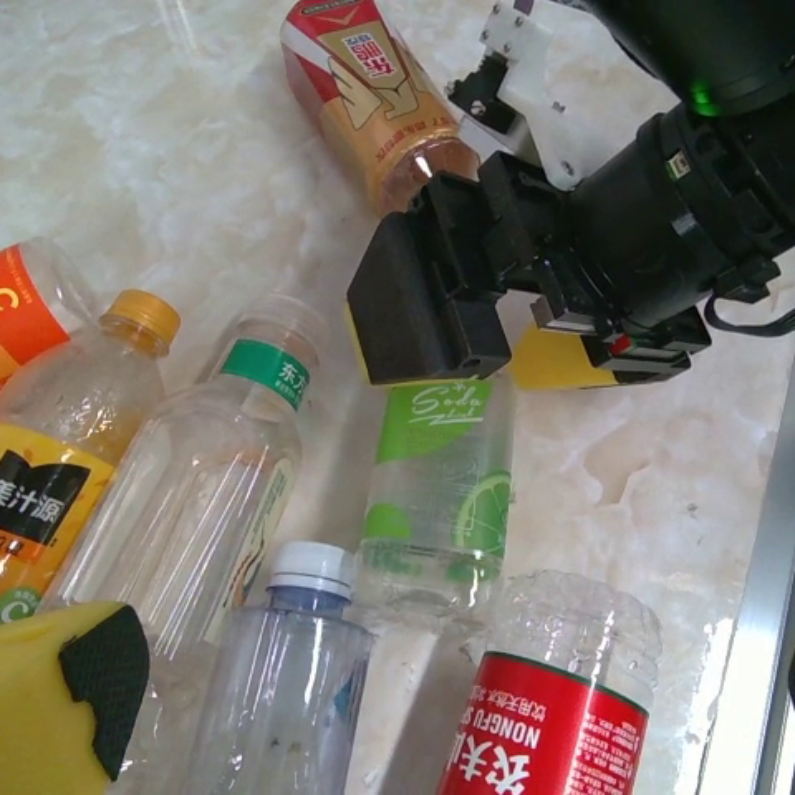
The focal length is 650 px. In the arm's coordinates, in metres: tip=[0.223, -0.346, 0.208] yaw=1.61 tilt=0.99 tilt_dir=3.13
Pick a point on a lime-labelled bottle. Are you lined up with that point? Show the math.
Lime-labelled bottle: at (438, 497)
Where the gripper would land if it went straight down: (429, 732)
Offset right in the image ≈ -0.001 m
Offset up in the image ≈ 0.075 m
Image right, in the arm's axes = (cos(yaw), sin(yaw)) = (cos(1.61), sin(1.61)) = (-0.039, 0.999)
Image up, in the arm's axes = (-sin(yaw), cos(yaw)) = (-0.999, -0.039)
Move = offset right × image right + offset up × image up = -0.001 × (-0.039, 0.999) + 0.075 × (-0.999, -0.039) = (-0.075, -0.004) m
New position = tip + move = (0.223, -0.346) + (-0.075, -0.004) = (0.148, -0.350) m
Distance to move = √((-0.075)² + (-0.004)²) = 0.075 m
Lined up (within 0.02 m)? 0.075 ≥ 0.02, so no
